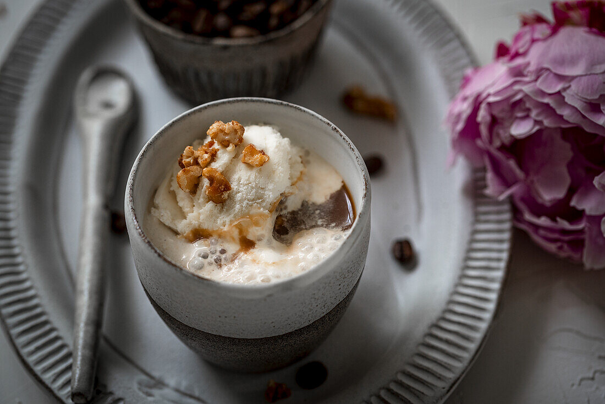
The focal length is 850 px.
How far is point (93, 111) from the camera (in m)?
0.375
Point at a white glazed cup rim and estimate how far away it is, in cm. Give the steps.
Position in the image: (268, 285)
Edge pixels: (127, 193), (368, 213)
Apparent span = sqrt((368 - 127)**2 + (213 - 193)**2) = 242 px
Real span ~ 7.5 cm
Distance from the camera = focal length * real span / apparent span = 850 * 7.5 / 242 = 26.3 cm
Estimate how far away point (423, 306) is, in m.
0.329
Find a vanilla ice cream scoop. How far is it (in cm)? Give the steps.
Position in the image: (241, 179)
Edge pixels: (161, 219), (302, 152)
Apparent span = sqrt((302 - 161)**2 + (219 - 152)**2) = 156 px
Real span ~ 5.2 cm
Distance from the camera = focal length * real span / apparent span = 850 * 5.2 / 156 = 28.3 cm
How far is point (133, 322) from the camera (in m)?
0.327
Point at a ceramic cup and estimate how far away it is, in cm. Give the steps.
Position in the image: (248, 306)
Edge pixels: (241, 98), (256, 369)
Apparent span = sqrt((256 - 241)**2 + (369 - 98)**2) = 271 px
Real span ~ 8.7 cm
Distance from the camera = focal length * real span / apparent span = 850 * 8.7 / 271 = 27.3 cm
